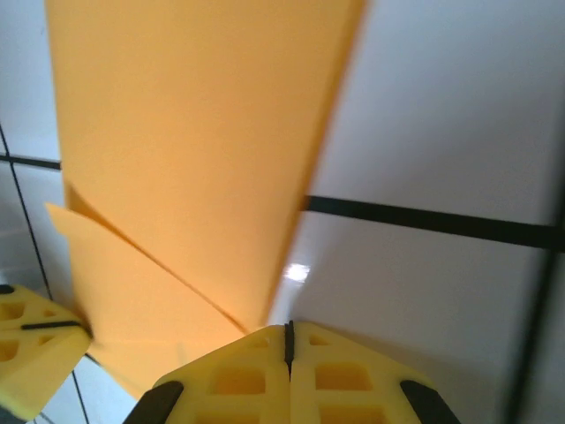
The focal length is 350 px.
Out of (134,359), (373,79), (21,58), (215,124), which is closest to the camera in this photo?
(373,79)

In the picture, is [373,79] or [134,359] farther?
[134,359]

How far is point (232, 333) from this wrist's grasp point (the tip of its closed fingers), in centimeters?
2.4

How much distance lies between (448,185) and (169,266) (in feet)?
0.29

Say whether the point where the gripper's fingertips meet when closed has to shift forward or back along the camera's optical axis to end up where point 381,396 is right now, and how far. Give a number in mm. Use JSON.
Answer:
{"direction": "back", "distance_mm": 34}

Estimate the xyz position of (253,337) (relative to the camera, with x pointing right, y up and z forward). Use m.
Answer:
(-0.007, -0.029, 0.082)

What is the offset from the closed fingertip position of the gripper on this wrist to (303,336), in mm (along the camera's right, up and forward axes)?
(3, 6, -12)

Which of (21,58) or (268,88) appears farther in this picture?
(21,58)

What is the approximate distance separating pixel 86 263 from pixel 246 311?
8.8 centimetres

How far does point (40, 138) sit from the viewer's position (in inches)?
5.42

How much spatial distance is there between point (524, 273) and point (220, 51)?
0.254ft

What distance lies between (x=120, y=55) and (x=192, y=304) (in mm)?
79

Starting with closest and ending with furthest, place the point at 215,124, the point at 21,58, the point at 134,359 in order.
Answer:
the point at 215,124 → the point at 21,58 → the point at 134,359

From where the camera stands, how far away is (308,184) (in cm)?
7.9

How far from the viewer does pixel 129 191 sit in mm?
116

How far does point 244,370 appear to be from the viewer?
0.233 ft

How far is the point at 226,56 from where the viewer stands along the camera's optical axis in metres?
0.08

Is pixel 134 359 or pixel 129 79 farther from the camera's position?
pixel 134 359

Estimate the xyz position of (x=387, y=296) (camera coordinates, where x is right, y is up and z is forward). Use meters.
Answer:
(0.023, -0.018, 0.077)

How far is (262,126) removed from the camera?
8.1 centimetres

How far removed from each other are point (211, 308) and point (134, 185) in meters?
0.05

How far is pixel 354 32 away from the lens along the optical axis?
0.06m

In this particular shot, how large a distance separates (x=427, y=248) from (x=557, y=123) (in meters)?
0.03

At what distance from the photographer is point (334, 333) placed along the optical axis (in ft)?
0.29

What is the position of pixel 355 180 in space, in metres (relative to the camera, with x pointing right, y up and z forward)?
(0.015, 0.007, 0.073)

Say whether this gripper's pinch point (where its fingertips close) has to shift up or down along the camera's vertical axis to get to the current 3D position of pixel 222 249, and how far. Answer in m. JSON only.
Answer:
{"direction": "up", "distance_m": 0.025}

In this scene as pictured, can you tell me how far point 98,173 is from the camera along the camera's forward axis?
123mm
